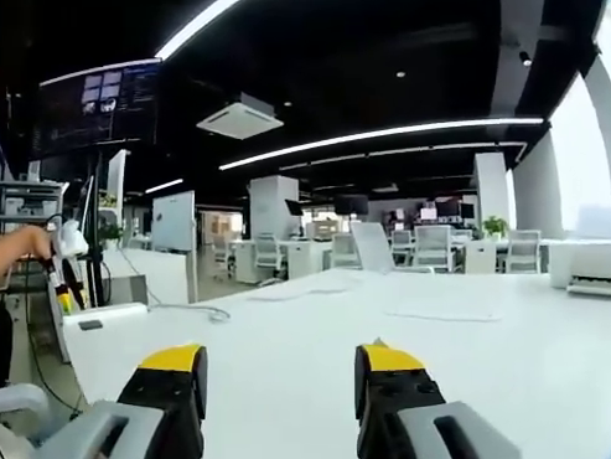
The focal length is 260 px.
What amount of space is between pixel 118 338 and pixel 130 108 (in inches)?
30.73

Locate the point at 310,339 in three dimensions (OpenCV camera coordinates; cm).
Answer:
(1.2, 19.8, 44.4)

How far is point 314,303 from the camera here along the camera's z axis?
69.0cm

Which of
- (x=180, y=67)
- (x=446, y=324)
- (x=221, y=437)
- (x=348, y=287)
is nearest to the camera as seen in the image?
(x=221, y=437)

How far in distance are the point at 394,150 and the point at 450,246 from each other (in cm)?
279.5

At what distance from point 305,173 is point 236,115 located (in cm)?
246.2

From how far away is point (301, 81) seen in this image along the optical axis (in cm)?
287.9

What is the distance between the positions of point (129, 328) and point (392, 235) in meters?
5.41

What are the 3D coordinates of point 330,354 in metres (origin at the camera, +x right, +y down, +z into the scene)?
(0.043, 0.197, 0.381)

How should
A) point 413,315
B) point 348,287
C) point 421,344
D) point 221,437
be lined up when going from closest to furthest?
point 221,437 → point 421,344 → point 413,315 → point 348,287

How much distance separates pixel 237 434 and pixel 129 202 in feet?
18.66

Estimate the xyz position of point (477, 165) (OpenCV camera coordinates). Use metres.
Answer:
(3.699, -1.334, 4.563)

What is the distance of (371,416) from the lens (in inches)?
2.46

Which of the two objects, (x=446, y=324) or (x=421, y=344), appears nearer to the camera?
(x=421, y=344)

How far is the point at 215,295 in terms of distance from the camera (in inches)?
139.49

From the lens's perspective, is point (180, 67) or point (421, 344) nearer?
point (421, 344)

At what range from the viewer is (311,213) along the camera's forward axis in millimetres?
5261

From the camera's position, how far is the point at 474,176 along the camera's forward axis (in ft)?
15.62

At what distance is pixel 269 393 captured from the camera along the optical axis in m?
0.27

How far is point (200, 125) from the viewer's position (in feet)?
10.70

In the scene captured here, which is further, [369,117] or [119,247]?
[369,117]

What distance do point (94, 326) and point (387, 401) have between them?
56.3cm

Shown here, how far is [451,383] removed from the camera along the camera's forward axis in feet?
0.82
